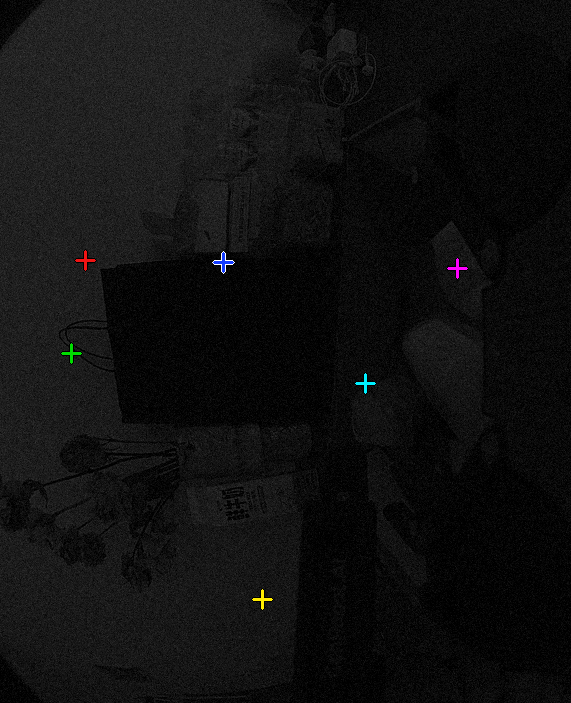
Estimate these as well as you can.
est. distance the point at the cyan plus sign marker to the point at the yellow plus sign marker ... 103.9 centimeters
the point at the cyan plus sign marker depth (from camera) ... 31.5 centimeters
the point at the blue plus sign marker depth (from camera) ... 41.3 centimeters
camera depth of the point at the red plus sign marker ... 43.0 centimeters
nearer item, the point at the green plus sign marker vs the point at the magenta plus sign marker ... The point at the magenta plus sign marker
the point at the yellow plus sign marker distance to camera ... 88.5 centimeters
